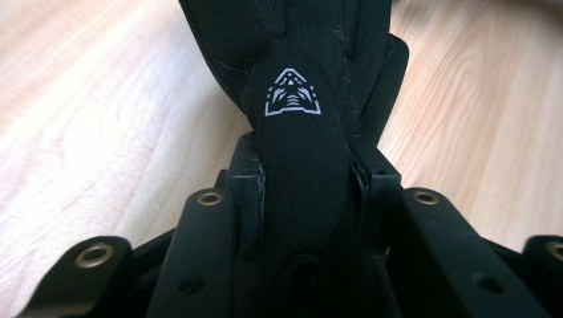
> what depth is the glove seen at (302, 184) at
Give it in cm. Return JSON.
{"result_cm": 8.1}
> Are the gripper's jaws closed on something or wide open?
Partly closed, around dark fabric
> Estimate how far from the lens the spot at pixel (483, 292) is. Give it in cm. Return JSON.
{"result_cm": 4.8}
> what is distance of the white triangular logo seen at (292, 94) to the camera
Give it in cm. Return JSON.
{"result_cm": 9.1}
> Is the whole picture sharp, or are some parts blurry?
Somewhat soft, with blurry edges
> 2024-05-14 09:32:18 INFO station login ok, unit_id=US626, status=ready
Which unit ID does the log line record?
The log line records the unit ID US626.
> closer to camera: the spot at pixel (105, 73) or the spot at pixel (225, 204)? Return JSON.
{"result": "spot at pixel (225, 204)"}
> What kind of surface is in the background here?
Light wood-grain surface
